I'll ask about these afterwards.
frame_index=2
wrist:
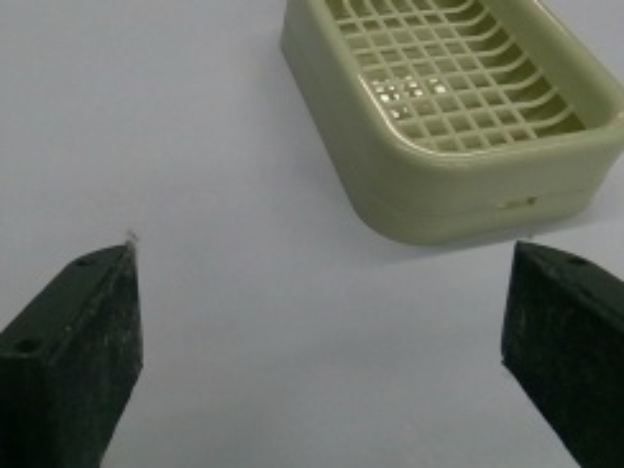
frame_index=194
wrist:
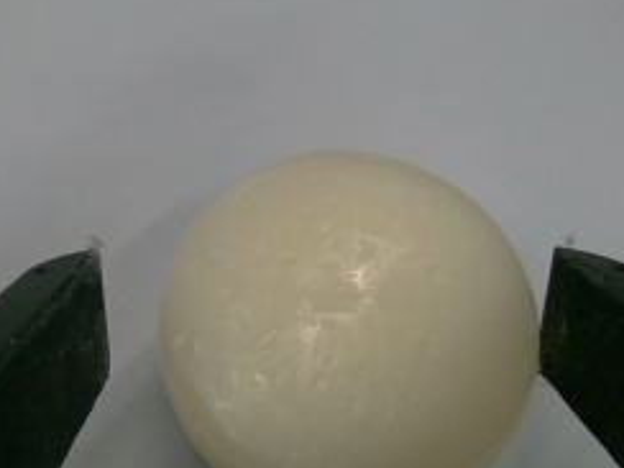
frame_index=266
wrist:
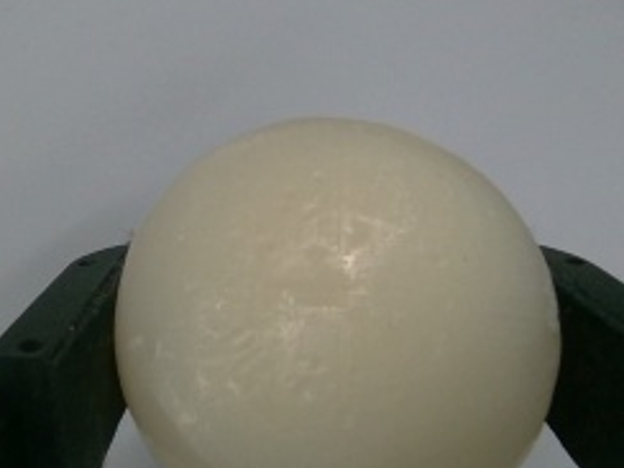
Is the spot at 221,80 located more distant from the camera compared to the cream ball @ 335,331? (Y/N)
Y
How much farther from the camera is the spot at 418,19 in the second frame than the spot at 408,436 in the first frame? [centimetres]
3.5
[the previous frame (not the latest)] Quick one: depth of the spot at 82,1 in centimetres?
16.8
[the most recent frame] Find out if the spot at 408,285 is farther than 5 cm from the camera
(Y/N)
Y
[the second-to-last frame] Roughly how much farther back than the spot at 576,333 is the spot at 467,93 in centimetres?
7.2
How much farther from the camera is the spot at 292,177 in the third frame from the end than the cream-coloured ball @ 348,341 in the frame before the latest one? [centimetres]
10.0
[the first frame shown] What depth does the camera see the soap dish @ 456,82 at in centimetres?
20.1
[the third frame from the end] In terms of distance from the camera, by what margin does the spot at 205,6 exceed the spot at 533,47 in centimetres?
4.0
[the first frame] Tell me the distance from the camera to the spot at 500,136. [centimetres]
18.6
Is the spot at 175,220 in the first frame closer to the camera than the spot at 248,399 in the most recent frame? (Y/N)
N
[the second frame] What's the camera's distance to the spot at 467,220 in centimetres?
10.3
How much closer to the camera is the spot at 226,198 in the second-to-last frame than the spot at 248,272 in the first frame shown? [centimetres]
5.9
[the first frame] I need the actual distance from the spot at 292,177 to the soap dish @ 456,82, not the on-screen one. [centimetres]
6.8
